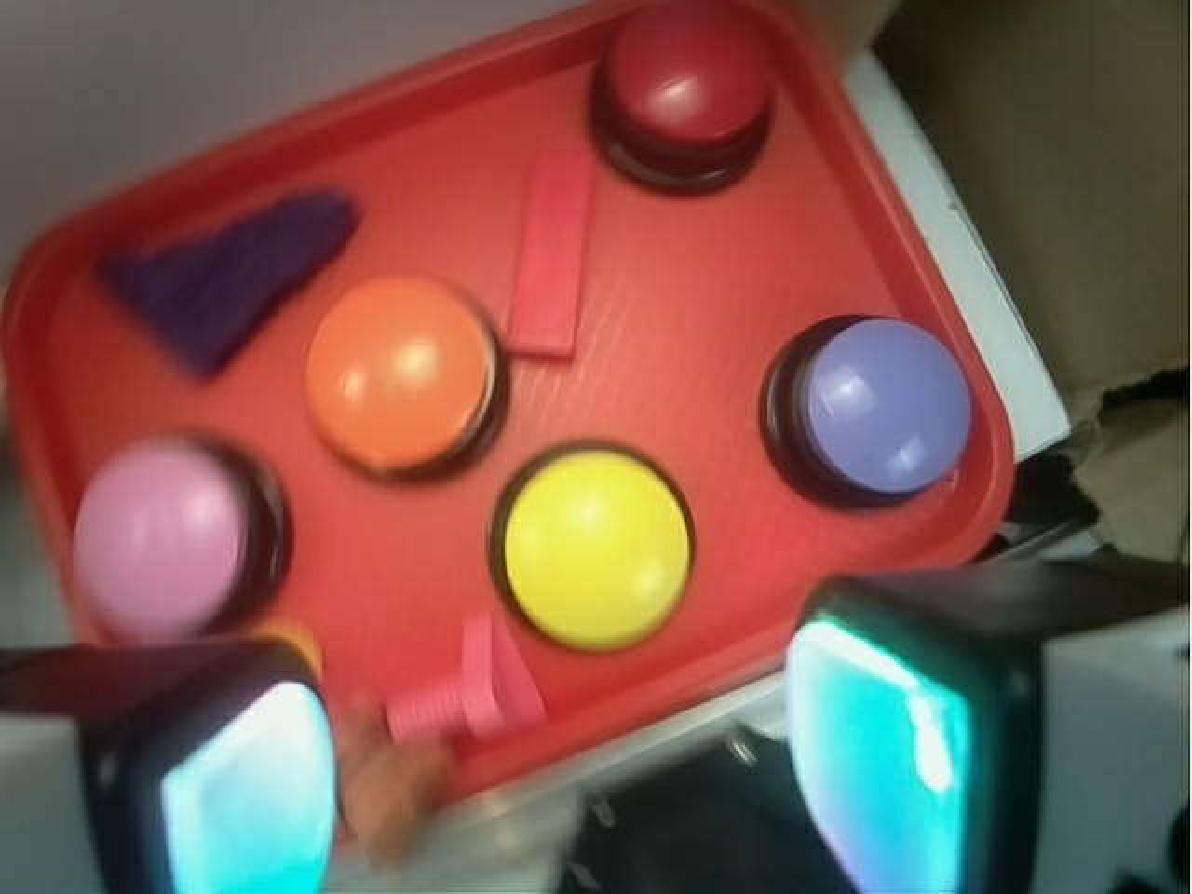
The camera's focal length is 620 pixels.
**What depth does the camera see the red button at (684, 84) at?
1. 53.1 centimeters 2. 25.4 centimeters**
2

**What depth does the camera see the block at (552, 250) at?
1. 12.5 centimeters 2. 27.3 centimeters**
2

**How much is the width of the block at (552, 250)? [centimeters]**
2.8 centimeters

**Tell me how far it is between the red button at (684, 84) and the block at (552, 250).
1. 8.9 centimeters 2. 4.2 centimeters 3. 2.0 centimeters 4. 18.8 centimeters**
1

